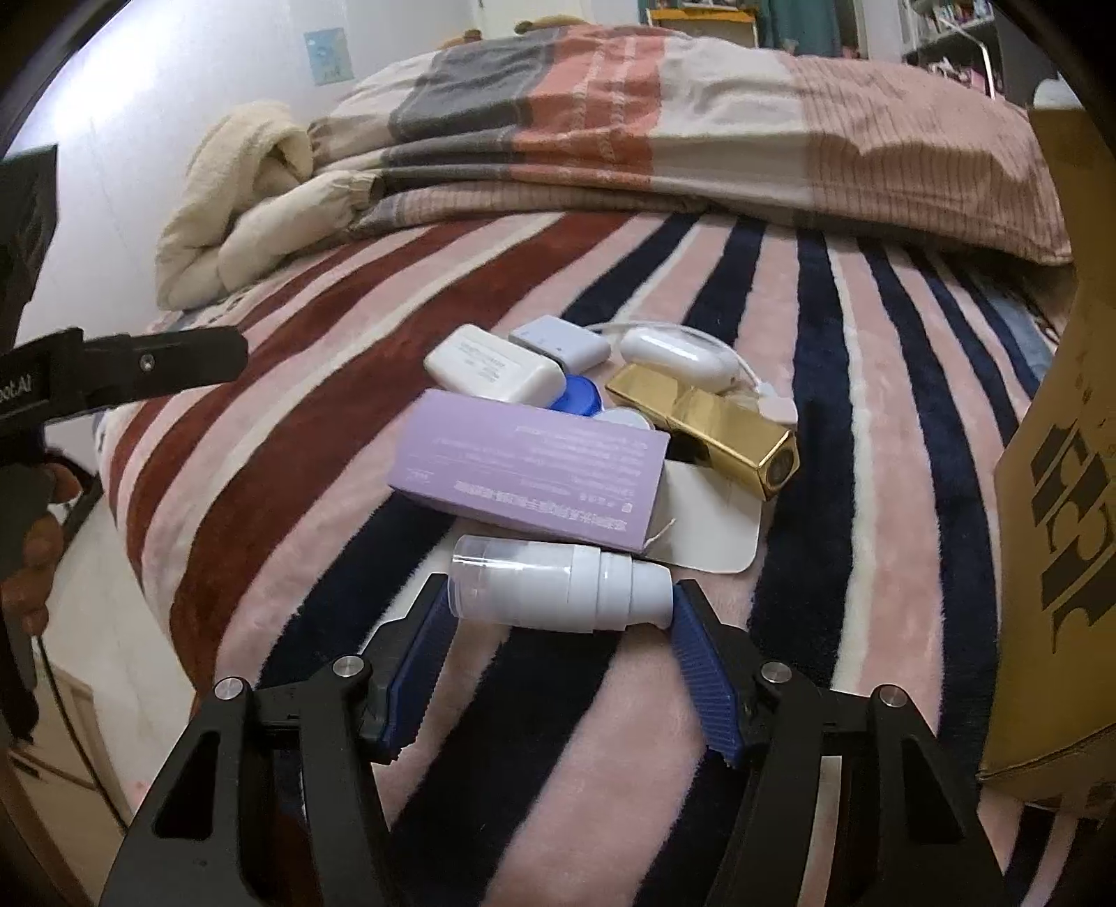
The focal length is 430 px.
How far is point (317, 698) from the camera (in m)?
0.061
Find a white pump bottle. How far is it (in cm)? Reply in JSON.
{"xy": [559, 587], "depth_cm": 10.9}
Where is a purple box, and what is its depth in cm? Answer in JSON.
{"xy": [531, 474], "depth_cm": 12.7}
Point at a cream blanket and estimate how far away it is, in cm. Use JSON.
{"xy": [245, 201], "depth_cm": 42.6}
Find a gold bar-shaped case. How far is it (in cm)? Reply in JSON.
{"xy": [705, 425], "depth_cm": 13.6}
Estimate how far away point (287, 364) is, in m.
0.257
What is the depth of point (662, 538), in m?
0.136
